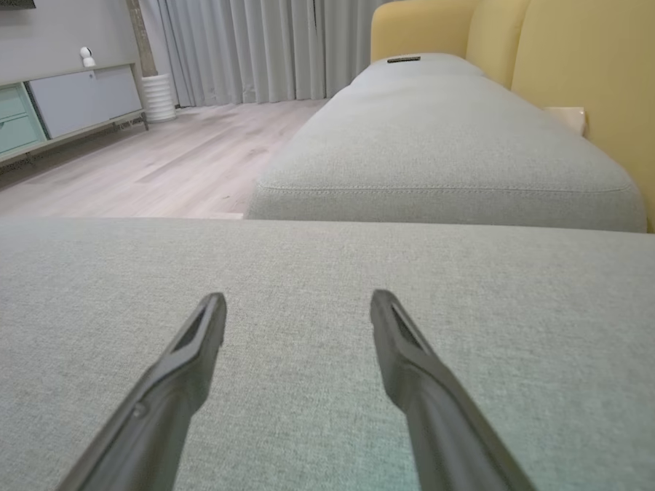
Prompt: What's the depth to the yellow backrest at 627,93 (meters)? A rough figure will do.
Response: Around 0.61 m.

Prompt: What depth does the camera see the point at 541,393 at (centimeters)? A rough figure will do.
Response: Close to 15 cm.

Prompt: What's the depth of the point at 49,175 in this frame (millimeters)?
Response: 1919 mm.

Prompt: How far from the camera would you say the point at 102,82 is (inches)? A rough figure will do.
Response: 94 in or so.

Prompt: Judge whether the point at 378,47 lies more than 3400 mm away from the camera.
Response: No.

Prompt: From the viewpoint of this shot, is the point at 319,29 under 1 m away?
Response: No.

